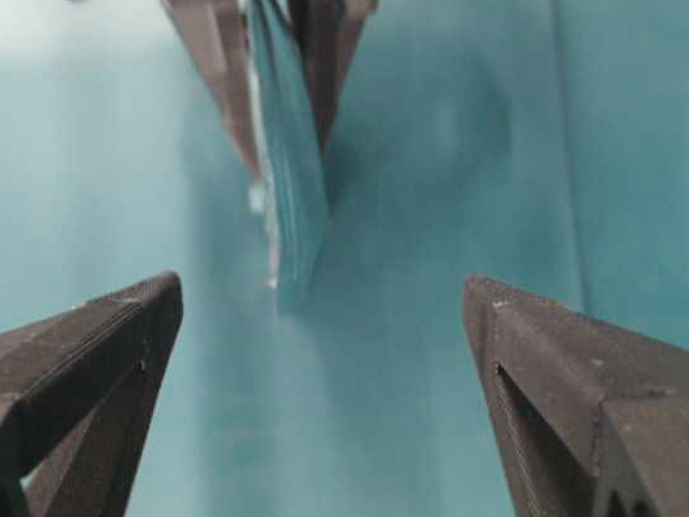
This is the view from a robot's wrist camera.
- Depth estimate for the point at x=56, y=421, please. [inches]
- About 4 in
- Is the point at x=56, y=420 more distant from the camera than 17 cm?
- No
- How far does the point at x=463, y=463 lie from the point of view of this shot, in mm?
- About 390 mm
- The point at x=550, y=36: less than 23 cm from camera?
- No
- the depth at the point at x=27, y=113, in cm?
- About 40 cm
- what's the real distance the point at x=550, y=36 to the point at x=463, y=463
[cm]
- About 22 cm
